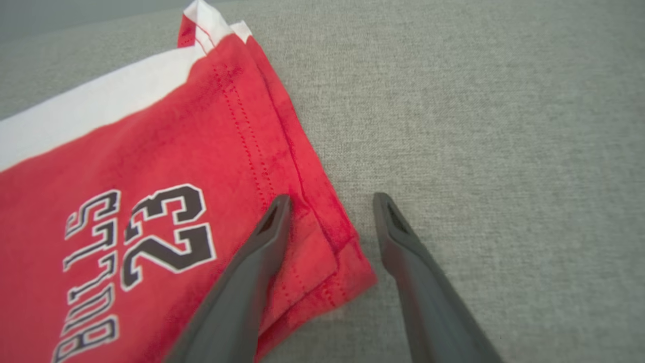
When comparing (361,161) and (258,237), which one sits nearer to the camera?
(258,237)

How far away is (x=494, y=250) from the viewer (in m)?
0.11

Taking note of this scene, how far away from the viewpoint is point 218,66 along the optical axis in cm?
12.8

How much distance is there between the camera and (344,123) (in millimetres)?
135

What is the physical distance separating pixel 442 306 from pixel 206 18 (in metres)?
0.17

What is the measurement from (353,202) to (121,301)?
100mm

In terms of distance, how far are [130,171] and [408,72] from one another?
15.5 cm

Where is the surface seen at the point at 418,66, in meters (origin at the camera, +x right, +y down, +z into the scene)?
(0.057, -0.067, 0.145)

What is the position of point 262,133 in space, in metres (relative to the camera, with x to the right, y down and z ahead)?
(-0.029, -0.023, 0.121)

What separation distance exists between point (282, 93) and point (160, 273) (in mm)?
99

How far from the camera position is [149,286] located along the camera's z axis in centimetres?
9.3

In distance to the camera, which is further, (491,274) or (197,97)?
(197,97)

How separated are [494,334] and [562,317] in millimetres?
30

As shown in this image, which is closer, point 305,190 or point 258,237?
point 258,237

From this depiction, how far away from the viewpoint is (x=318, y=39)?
0.16 metres

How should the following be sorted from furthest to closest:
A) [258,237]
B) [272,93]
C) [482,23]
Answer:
[482,23] → [272,93] → [258,237]

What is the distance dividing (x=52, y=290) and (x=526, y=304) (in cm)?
19.8

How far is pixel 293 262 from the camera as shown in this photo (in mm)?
96

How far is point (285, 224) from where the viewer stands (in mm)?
96

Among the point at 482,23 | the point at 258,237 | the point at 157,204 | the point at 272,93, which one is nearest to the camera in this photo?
the point at 258,237

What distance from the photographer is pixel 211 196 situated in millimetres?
111

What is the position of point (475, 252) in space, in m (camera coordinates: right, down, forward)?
(0.067, 0.031, 0.108)

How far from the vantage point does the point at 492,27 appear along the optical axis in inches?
5.95
